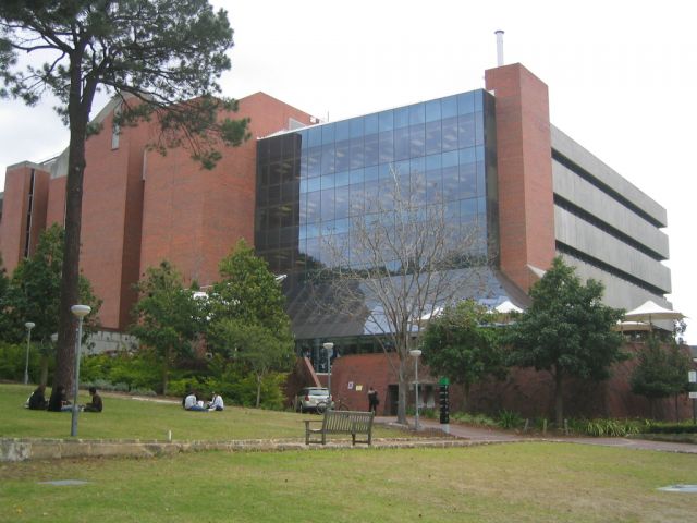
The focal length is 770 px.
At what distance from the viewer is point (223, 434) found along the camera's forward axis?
1752cm

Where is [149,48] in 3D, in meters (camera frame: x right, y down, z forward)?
(-6.04, -6.47, 23.38)

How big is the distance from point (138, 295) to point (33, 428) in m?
40.8

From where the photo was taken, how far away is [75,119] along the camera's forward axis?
76.4 ft

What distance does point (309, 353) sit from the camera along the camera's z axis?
145 feet

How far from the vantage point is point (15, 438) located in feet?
41.2

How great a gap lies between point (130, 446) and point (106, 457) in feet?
1.46

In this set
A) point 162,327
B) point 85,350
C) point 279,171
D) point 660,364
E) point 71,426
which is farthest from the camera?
point 279,171

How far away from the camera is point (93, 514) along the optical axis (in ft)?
25.5

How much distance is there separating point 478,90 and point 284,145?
51.6ft

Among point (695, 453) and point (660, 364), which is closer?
point (695, 453)

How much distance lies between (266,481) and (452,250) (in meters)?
19.8

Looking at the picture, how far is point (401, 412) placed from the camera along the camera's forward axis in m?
26.3

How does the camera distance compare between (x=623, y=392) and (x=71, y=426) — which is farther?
(x=623, y=392)

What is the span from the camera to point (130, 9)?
2219cm

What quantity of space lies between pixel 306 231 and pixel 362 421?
3614cm

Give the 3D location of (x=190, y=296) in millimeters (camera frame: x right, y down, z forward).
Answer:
(-7883, 1761, 38250)

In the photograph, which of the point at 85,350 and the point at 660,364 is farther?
the point at 85,350

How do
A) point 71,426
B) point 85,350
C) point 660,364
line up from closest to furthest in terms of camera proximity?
point 71,426 < point 660,364 < point 85,350

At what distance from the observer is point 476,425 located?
30.5m

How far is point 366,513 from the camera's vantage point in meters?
8.60

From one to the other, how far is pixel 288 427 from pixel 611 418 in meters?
15.4

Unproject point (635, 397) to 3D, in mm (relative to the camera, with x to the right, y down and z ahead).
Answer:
(12189, 5759, 32656)
